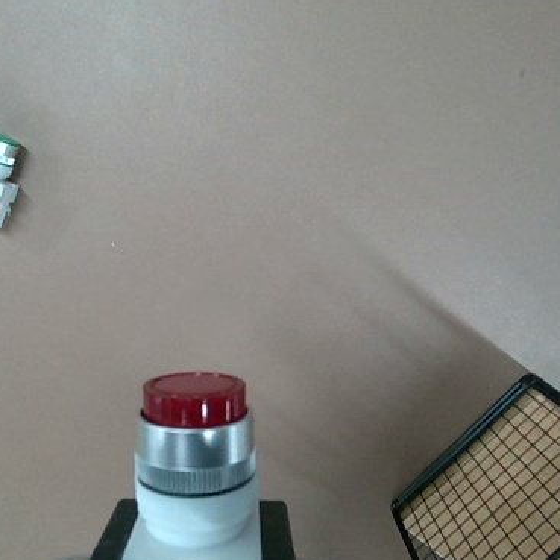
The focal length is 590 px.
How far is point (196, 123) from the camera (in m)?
0.417
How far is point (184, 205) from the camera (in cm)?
43.2
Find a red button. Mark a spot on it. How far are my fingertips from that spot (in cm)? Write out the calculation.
Where the fingertips would meet: pixel (200, 555), depth ~ 16.4 cm
Red button: pixel (193, 401), depth ~ 12.8 cm
Forward = object depth - fingertip depth = 12.8 - 16.4 = -3.6 cm
Right of the fingertips ~ 0.1 cm
Down from the fingertips ~ -4.7 cm
Distance = sqrt(forward**2 + right**2 + down**2) = sqrt((-3.6)**2 + 0.1**2 + (-4.7)**2) = 5.9 cm
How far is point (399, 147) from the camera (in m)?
0.418
